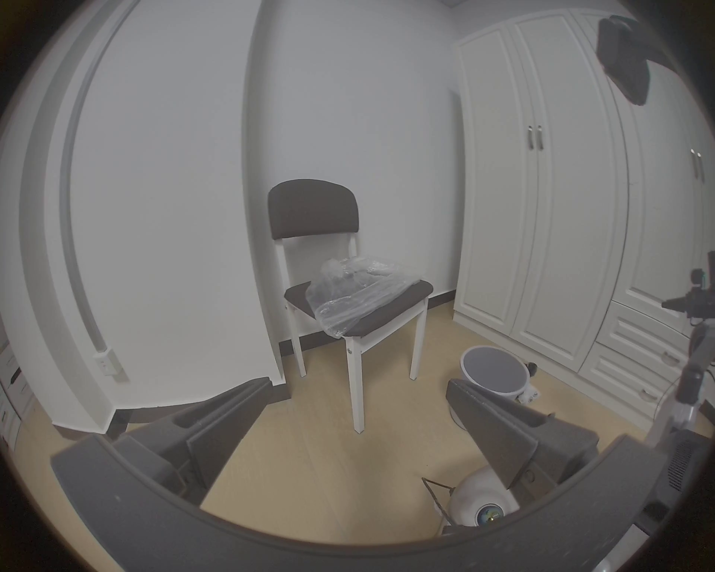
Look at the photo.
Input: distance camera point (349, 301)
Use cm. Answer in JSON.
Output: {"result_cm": 43.1}
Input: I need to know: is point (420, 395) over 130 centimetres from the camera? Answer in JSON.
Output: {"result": false}
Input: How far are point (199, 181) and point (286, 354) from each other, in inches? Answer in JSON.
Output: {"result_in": 33.4}
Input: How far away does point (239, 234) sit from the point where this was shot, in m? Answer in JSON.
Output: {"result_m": 0.468}
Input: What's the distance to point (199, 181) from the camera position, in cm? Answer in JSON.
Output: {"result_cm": 37.2}
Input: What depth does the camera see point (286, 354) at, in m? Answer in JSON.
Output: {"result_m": 0.938}
